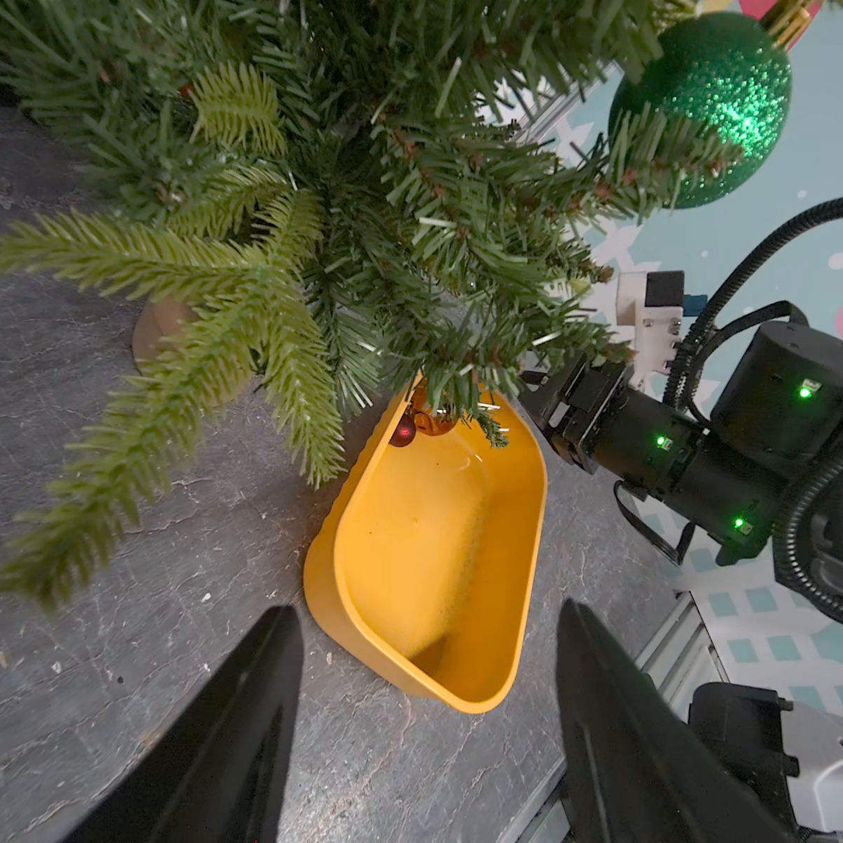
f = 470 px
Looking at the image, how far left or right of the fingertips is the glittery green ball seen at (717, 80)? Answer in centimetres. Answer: 9.3 centimetres right
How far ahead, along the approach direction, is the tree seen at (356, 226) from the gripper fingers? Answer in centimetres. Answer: about 11.9 centimetres
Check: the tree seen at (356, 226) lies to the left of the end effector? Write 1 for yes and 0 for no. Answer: 1
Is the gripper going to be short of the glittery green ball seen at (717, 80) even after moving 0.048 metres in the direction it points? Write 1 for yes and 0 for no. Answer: 1
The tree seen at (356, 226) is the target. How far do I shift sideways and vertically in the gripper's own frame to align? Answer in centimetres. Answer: 2.3 centimetres left, 6.6 centimetres up
